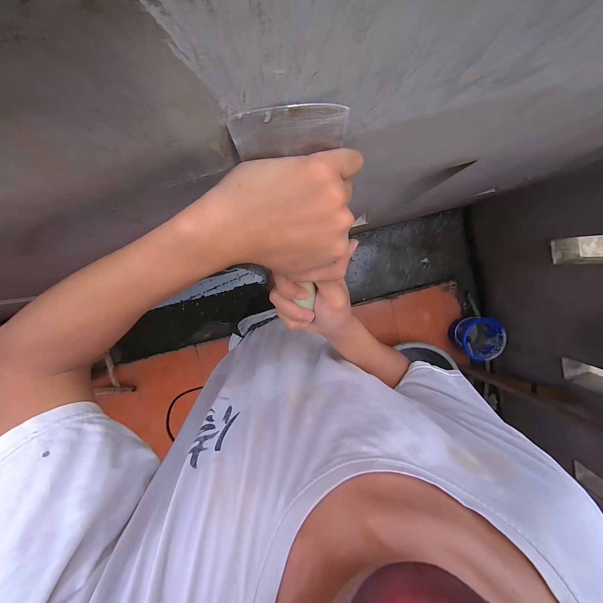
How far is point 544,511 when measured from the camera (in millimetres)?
187

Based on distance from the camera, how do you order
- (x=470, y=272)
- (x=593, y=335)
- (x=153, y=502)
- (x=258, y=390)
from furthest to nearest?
1. (x=470, y=272)
2. (x=593, y=335)
3. (x=258, y=390)
4. (x=153, y=502)

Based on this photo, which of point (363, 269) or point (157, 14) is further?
point (363, 269)

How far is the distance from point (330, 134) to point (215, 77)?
73 mm

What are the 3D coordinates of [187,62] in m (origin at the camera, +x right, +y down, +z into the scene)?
(-0.047, -0.098, 0.107)

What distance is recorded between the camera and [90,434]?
220 millimetres

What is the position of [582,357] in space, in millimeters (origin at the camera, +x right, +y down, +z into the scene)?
(1165, 232, 1087)

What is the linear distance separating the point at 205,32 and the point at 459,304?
1.828 meters

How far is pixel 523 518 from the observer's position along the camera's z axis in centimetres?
18.6

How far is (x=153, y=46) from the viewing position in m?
0.097

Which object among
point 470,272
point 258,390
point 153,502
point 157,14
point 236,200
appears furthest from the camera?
point 470,272

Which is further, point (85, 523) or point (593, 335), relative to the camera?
point (593, 335)

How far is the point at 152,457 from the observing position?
9.80 inches

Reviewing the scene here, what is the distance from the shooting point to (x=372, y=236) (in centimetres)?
157.4

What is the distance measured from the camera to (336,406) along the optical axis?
0.925 feet

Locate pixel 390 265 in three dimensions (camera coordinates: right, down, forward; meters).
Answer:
(0.533, -0.219, 1.576)

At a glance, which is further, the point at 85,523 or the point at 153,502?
the point at 153,502

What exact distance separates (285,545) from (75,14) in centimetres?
26.6

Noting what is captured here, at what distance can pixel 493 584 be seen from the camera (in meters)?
0.164

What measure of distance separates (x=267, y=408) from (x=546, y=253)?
1432mm

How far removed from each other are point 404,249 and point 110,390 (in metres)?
1.909

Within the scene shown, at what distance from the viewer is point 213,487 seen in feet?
0.696

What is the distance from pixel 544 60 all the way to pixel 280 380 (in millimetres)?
365
